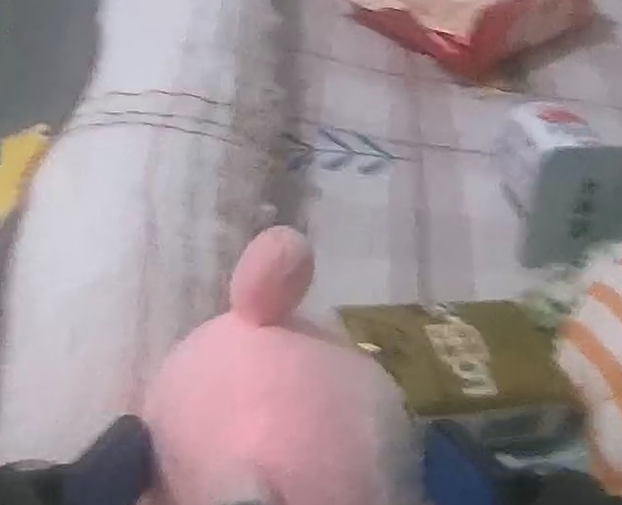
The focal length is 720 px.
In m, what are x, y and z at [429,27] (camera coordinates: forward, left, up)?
(0.438, -0.076, 0.144)

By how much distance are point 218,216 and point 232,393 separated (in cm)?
11.7

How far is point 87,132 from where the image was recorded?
0.895ft

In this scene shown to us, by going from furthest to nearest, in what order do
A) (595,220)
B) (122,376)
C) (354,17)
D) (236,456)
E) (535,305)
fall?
1. (354,17)
2. (595,220)
3. (535,305)
4. (122,376)
5. (236,456)

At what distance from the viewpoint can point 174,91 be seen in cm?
29.6

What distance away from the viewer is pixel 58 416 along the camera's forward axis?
0.18 metres

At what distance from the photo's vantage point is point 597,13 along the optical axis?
56.0 centimetres

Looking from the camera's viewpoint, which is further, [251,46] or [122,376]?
[251,46]

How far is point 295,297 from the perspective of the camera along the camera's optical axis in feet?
0.54

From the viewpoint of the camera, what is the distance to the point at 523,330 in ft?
0.86

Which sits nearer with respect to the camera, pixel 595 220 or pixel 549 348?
pixel 549 348

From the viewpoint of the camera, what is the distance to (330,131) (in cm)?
39.0

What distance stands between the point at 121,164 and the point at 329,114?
170 millimetres

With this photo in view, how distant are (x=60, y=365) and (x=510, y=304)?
0.17 metres

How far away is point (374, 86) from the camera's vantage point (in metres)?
0.43

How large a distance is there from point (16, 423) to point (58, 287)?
0.05 metres

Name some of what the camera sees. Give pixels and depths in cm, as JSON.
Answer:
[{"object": "pink plush toy", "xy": [282, 420], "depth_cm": 14.7}]

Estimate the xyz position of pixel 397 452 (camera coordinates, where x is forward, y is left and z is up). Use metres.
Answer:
(0.155, -0.020, -0.045)
